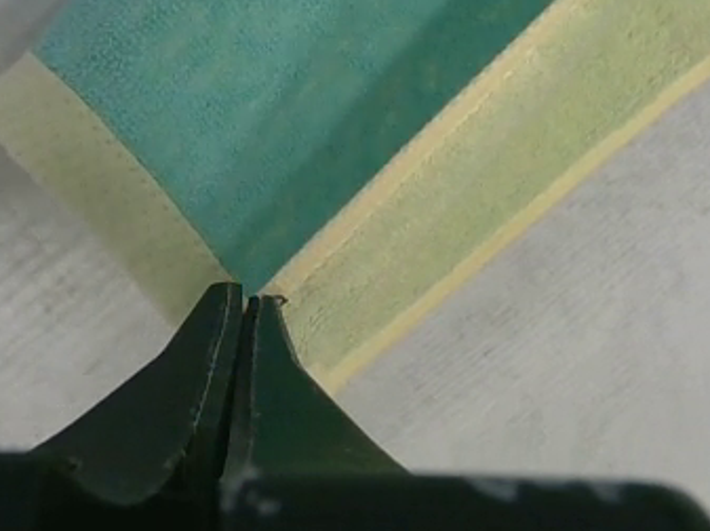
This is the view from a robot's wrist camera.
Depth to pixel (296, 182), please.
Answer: Around 18.8 cm.
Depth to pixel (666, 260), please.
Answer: Around 26.9 cm.
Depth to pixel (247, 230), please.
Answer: Around 18.8 cm.
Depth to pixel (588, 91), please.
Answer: Around 21.6 cm.
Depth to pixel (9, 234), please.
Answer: Around 18.1 cm.
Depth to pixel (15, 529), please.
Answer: Around 3.3 cm.
